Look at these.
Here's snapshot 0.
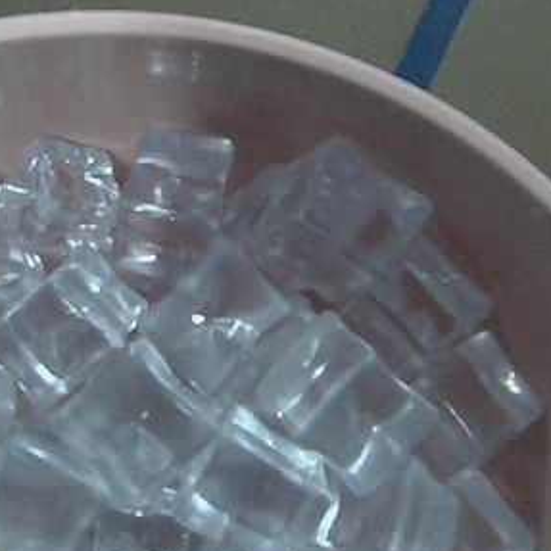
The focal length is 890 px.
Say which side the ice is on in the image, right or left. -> Left.
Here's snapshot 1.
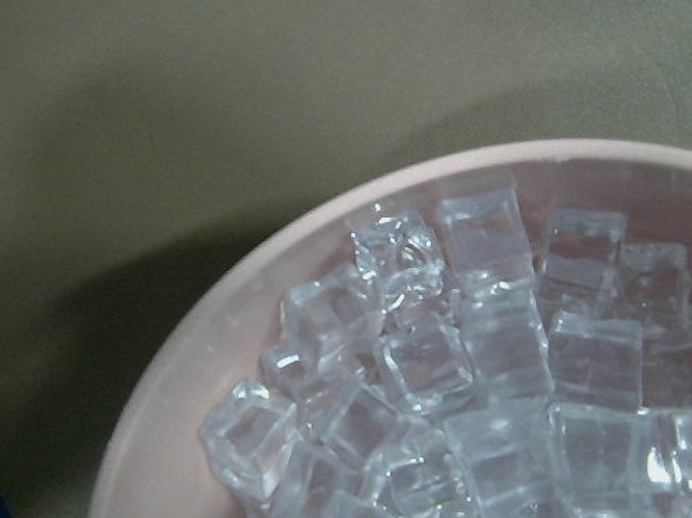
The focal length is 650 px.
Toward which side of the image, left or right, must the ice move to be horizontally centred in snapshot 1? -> Left.
